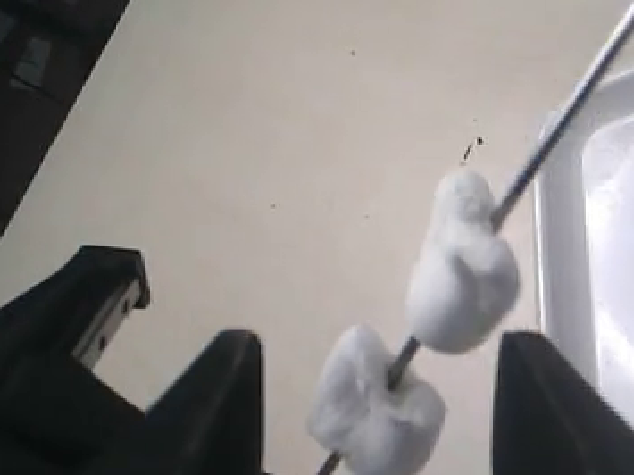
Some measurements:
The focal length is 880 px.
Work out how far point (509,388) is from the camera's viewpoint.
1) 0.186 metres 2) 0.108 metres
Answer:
2)
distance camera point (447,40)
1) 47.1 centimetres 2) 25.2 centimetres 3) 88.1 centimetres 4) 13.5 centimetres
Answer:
1)
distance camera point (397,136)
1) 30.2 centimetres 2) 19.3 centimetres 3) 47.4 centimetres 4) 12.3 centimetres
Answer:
3)
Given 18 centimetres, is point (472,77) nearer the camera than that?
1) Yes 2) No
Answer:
2)
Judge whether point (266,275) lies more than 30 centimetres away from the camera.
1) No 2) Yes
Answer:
2)
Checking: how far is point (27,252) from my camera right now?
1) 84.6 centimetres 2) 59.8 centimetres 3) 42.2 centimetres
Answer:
1)
